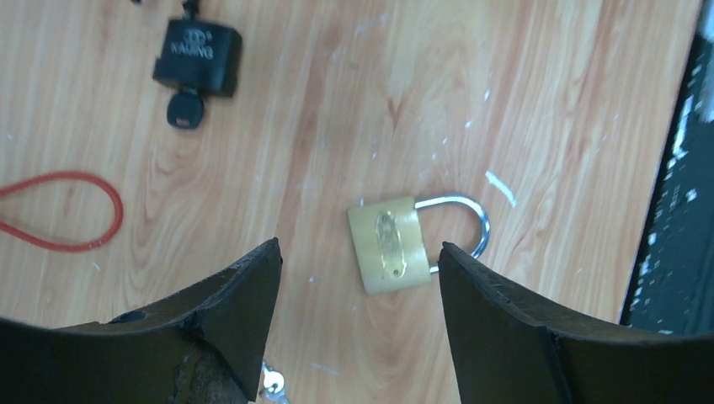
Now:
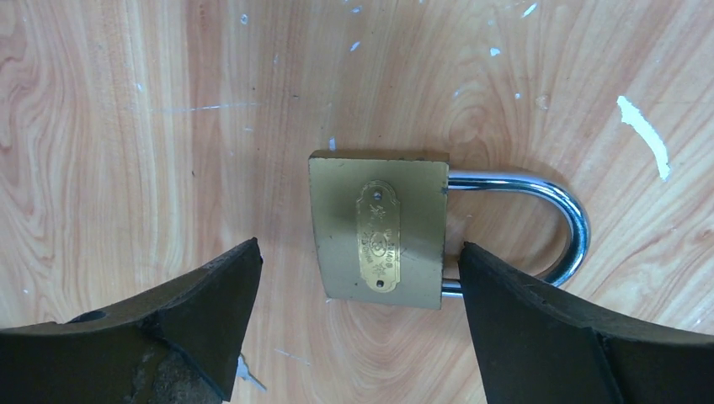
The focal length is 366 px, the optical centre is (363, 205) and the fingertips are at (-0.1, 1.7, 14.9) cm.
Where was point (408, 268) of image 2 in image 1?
[409, 257]
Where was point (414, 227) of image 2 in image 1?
[406, 233]
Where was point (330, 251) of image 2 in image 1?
[364, 255]
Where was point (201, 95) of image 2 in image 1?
[293, 180]
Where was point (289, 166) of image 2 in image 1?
[337, 215]
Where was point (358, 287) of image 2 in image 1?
[383, 279]
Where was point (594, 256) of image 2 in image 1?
[498, 250]
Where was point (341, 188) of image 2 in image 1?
[365, 221]
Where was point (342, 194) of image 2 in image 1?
[366, 224]
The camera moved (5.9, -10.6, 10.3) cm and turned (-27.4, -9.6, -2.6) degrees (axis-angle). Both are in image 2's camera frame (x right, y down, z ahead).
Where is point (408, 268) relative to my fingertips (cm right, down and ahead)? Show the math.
In image 1: (409, 257)
Lens distortion: small
With the camera's turn undone = (409, 257) rotated by (27.4, 9.6, 2.6) degrees = (480, 79)
Shift in y = 79 - 268 = -189 px
Pixels from centre = 79 - 205 = -126 px
Depth = (focal length · move down - pixels from centre · move ahead) / shift = (366 · (-10.6) - (-126) · 10.3) / (-189) = (-3879.6 - (-1297.8)) / (-189) = -2581.8 / (-189) = 13.7 cm
Right of the camera = (x - centre x) · depth / focal length = (408 - 363) · 13.7 / 366 = 1.7 cm
Down from the camera = (y - centre y) · depth / focal length = (268 - 205) · 13.7 / 366 = 2.4 cm
From the fingertips = (right, down, depth) - fingertips = (1.7, 2.4, 13.7) - (-0.1, 1.7, 14.9) = (1.8, 0.7, -1.2) cm
Is that point where the fingertips would close? yes
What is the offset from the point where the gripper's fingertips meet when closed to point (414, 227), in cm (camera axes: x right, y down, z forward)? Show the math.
In image 1: (406, 233)
Lens distortion: small
With the camera's turn undone = (406, 233) rotated by (27.4, 9.6, 2.6) degrees = (481, 51)
Shift in y = 51 - 227 = -176 px
Pixels from centre = 51 - 205 = -154 px
Depth = (focal length · move down - pixels from centre · move ahead) / shift = (366 · (-10.6) - (-154) · 10.3) / (-176) = (-3879.6 - (-1586.2)) / (-176) = -2293.4 / (-176) = 13.0 cm
Right of the camera = (x - centre x) · depth / focal length = (414 - 363) · 13.0 / 366 = 1.8 cm
Down from the camera = (y - centre y) · depth / focal length = (227 - 205) · 13.0 / 366 = 0.8 cm
From the fingertips = (right, down, depth) - fingertips = (1.8, 0.8, 13.0) - (-0.1, 1.7, 14.9) = (1.9, -0.9, -1.9) cm
Is that point where the fingertips would close? no
